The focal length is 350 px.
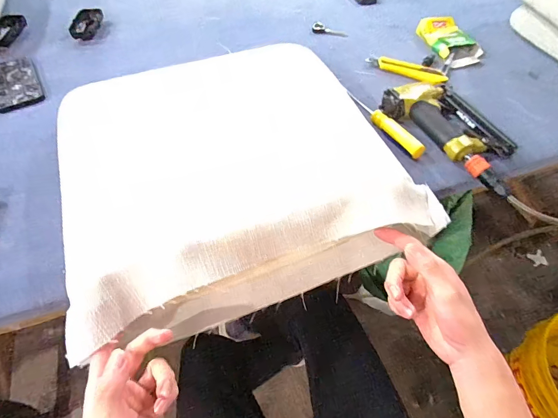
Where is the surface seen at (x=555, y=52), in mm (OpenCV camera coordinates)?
(575, -324, 701)

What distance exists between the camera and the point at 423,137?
1.874 ft

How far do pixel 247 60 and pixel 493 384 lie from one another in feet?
2.01

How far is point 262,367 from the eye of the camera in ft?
2.07

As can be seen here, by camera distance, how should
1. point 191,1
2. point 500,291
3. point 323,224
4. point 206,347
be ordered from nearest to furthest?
point 323,224
point 206,347
point 191,1
point 500,291

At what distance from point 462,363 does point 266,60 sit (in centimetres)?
56.6

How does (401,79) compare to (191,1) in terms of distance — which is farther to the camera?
(191,1)

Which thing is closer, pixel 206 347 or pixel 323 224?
pixel 323 224

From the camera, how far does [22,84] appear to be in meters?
0.67

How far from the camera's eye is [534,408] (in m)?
0.78

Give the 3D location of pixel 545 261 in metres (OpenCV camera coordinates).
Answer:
(1.051, 0.209, 1.330)

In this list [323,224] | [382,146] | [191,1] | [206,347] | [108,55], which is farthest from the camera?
[191,1]

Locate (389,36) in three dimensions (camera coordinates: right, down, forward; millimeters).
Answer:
(252, -389, 775)

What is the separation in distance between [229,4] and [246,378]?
0.86 meters

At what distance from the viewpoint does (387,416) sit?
1.794 feet

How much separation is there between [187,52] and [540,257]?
1456 mm

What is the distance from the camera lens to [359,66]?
2.307 ft

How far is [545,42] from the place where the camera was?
718 mm

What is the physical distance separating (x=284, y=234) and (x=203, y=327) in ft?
0.49

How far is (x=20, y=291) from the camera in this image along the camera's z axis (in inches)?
17.02

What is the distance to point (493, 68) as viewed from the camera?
27.72 inches

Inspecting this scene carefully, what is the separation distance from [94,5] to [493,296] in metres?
1.55
